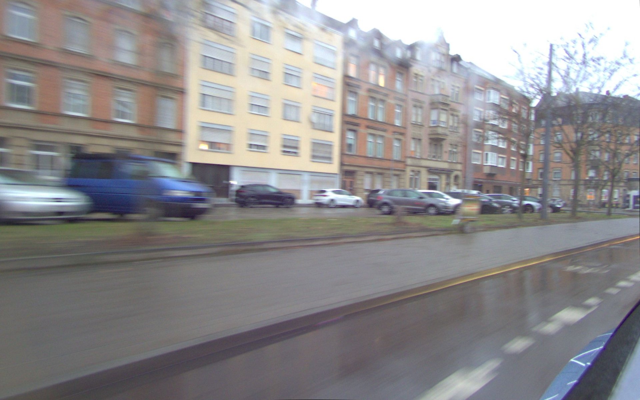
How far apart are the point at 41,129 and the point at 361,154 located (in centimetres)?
2376

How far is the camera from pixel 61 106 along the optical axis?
716 inches

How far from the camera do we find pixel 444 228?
10583 mm

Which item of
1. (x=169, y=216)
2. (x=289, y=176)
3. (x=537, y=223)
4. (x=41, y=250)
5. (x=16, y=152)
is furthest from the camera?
(x=289, y=176)

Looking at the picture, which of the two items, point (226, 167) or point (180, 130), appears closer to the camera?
point (180, 130)

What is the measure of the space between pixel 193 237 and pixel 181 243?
60cm

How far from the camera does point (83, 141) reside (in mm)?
18817

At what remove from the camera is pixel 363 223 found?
35.1 ft

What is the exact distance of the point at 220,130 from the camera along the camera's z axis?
2362 centimetres

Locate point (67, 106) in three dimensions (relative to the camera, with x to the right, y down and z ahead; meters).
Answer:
(-14.03, -4.90, 18.73)

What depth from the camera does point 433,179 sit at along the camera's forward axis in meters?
38.8

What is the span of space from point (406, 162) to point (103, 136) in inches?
1093

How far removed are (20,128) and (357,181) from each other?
80.0ft

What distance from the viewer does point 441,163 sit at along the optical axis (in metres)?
39.0

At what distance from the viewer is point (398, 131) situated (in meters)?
35.0

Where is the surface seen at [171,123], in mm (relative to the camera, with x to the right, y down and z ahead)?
(-9494, -4593, 21751)

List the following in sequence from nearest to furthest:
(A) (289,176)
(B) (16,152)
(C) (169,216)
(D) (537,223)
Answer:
(C) (169,216), (D) (537,223), (B) (16,152), (A) (289,176)

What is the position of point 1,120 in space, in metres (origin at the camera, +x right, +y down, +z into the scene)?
(-15.89, -3.67, 16.72)

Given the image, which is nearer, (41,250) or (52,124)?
(41,250)

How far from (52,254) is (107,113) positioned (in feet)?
57.7

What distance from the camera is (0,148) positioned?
55.6ft

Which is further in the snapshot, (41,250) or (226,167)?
(226,167)

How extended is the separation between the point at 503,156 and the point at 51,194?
51.4 metres
